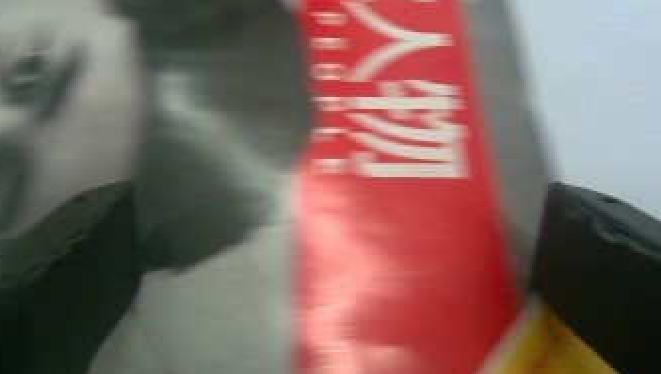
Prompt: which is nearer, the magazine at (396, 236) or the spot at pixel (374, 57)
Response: The magazine at (396, 236) is in front.

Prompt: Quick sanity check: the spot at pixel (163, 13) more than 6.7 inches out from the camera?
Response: No

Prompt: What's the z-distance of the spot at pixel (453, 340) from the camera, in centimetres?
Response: 9.7 centimetres.

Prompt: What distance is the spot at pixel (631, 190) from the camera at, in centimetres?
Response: Roughly 11.8 centimetres from the viewpoint.

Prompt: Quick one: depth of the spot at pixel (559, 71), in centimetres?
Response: 13.1 centimetres from the camera.

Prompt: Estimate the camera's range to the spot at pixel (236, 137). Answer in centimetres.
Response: Approximately 11.3 centimetres.

